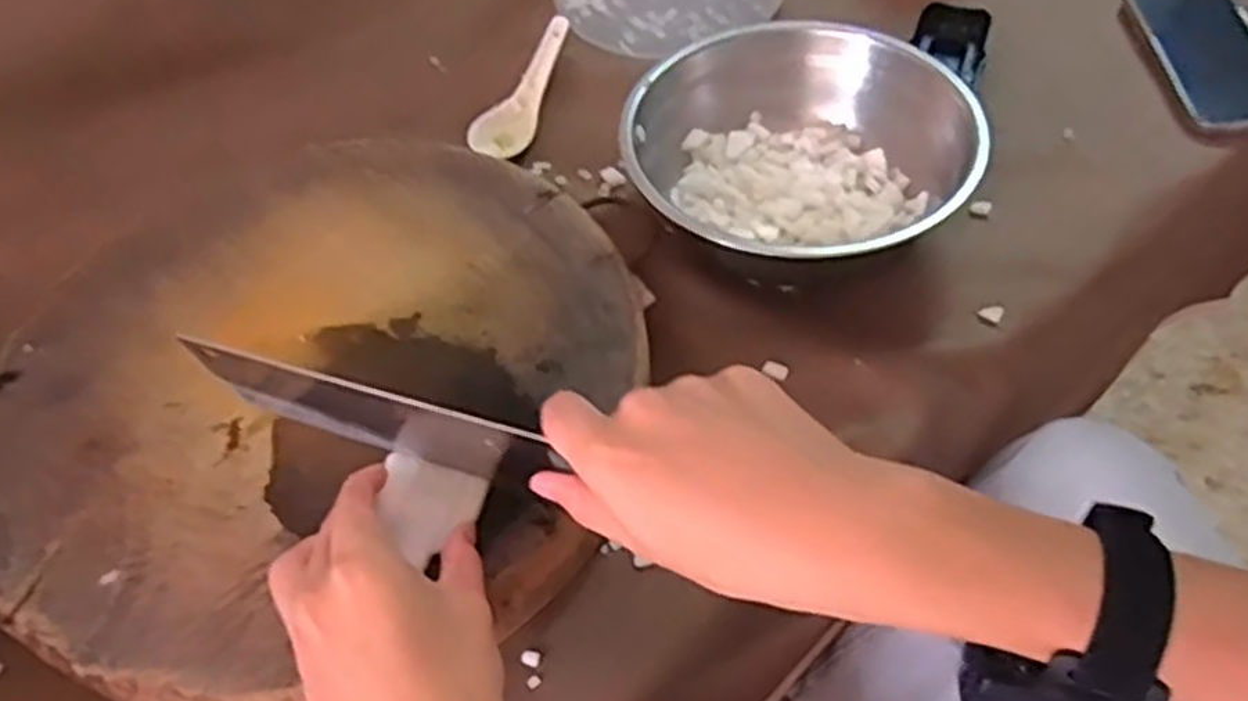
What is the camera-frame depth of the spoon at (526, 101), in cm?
66.9
